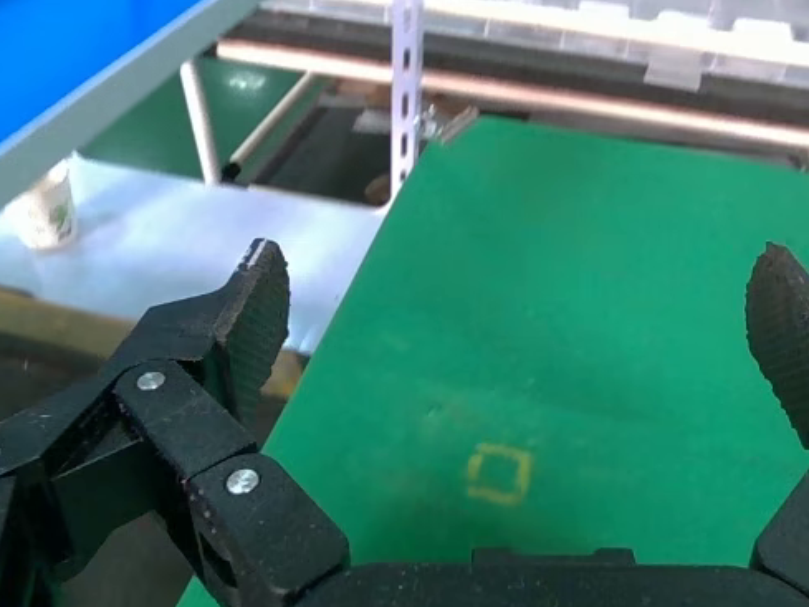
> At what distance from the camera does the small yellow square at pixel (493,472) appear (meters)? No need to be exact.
0.48 m
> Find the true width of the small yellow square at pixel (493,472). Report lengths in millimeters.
44 mm
